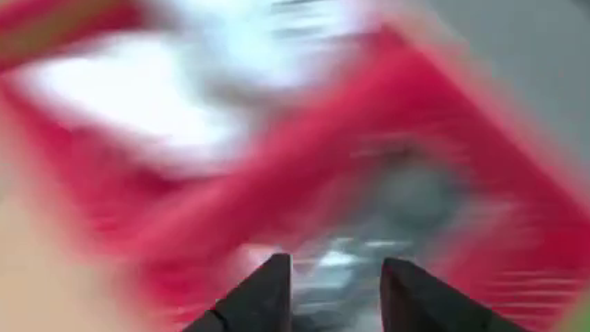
What is the depth value of the spot at pixel (143, 222)?
A. 39.3 cm
B. 15.4 cm
C. 24.6 cm
B.
What is the depth value of the spot at pixel (221, 241)?
A. 11.2 cm
B. 17.5 cm
B.
What is the depth value of the spot at pixel (493, 282)?
A. 31.0 cm
B. 20.9 cm
C. 46.0 cm
B.
What is the depth value of the spot at pixel (416, 197)?
A. 20.8 cm
B. 29.5 cm
A.
What is the depth value of the spot at pixel (209, 314)?
A. 4.8 cm
B. 3.3 cm
C. 7.2 cm
D. 2.2 cm
C.
What is the depth value of the spot at pixel (290, 220)?
A. 4.8 cm
B. 42.6 cm
C. 9.9 cm
D. 20.6 cm
D.
